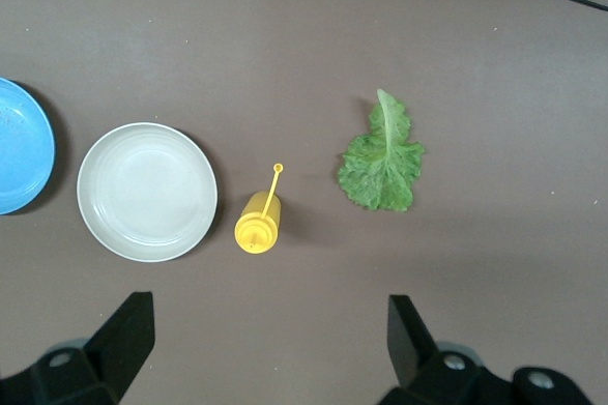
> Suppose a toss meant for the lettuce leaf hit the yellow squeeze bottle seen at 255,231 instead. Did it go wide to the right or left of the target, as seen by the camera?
Left
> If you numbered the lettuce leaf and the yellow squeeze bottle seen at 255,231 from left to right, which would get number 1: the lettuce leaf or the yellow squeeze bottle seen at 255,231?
The yellow squeeze bottle
